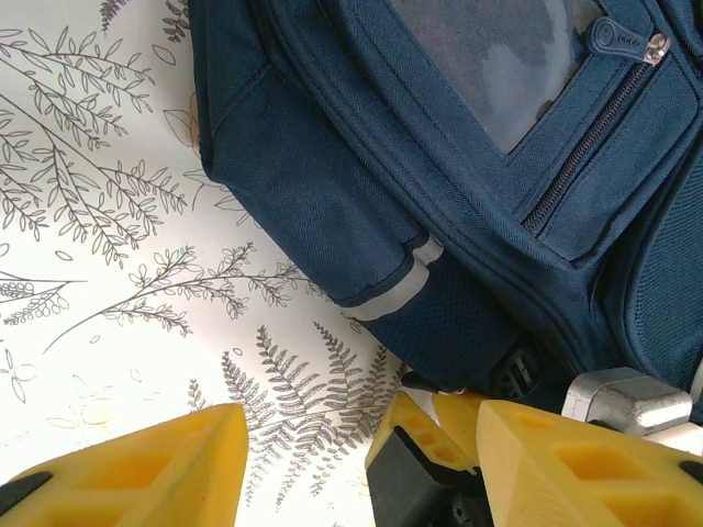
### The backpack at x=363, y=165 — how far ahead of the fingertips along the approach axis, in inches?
3.5 in

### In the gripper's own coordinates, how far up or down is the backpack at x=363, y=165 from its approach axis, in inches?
up by 1.4 in

